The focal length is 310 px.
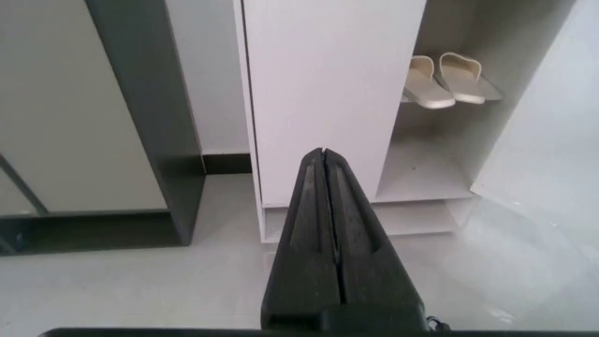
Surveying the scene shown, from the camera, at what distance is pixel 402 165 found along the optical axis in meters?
0.766

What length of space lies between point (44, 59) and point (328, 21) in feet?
1.300

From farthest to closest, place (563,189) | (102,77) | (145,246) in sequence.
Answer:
(145,246) > (563,189) > (102,77)

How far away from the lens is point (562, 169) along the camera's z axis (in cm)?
55.7

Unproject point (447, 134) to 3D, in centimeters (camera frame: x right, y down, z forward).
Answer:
(39.5, -9.6, 81.0)

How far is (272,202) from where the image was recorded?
657mm

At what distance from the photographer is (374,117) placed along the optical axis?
1.766 ft

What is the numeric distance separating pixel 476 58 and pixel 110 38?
699mm

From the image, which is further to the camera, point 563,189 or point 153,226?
point 153,226

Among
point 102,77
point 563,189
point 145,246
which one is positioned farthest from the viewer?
point 145,246

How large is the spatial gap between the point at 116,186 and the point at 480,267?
816 millimetres

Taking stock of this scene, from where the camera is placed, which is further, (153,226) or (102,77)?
(153,226)

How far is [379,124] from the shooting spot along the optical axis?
1.805 feet

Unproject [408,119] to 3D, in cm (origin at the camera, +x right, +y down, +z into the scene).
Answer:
(30.8, -14.2, 85.5)

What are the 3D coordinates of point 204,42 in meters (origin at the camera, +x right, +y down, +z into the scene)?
(-0.205, -0.287, 0.697)

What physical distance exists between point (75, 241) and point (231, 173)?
1.367 ft

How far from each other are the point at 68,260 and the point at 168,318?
0.294 meters

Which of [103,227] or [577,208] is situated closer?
[577,208]

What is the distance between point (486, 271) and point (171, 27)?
35.36 inches

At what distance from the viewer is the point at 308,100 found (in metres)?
0.505

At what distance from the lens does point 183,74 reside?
742 millimetres

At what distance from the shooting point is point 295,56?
454mm

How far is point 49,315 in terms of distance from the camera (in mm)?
644
